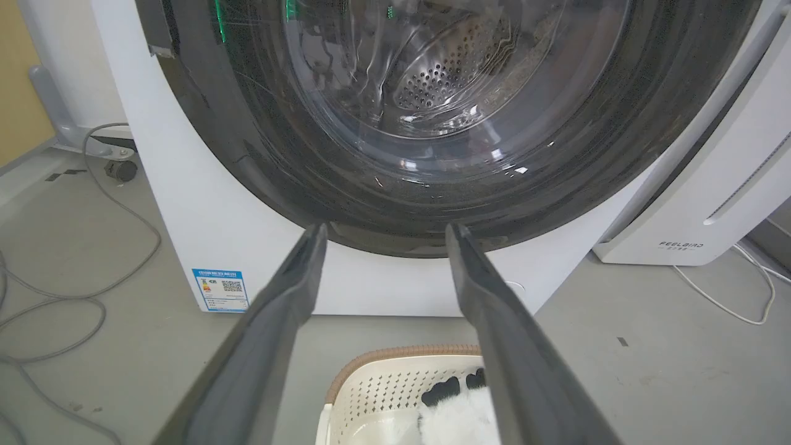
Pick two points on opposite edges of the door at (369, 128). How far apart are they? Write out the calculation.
Physical size ~ 47.0 cm
Endpoints: (194, 128), (685, 128)
Size in the image = 685 - 194 = 491 px
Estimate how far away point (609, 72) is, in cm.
28.3
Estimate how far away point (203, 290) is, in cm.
46.0
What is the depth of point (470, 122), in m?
0.365
